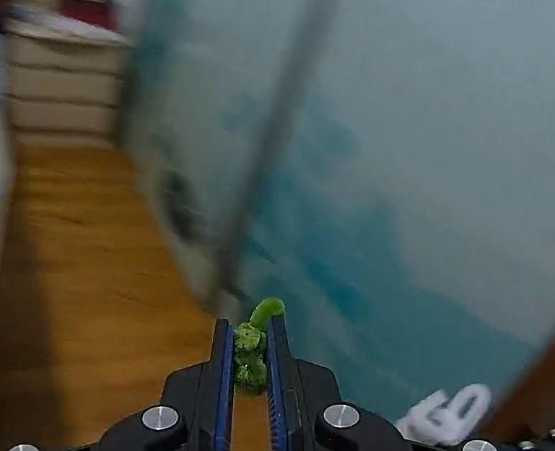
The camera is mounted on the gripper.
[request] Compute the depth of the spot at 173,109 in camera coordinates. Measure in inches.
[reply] Roughly 58.5 inches.
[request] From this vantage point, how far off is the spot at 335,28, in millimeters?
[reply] Roughly 838 millimeters.
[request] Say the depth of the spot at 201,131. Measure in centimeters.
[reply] Roughly 130.7 centimeters.
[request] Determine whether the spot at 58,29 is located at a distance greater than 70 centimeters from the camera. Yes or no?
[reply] Yes.
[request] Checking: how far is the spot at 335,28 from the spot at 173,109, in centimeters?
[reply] Roughly 80.6 centimeters.
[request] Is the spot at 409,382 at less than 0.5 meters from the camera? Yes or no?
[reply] No.
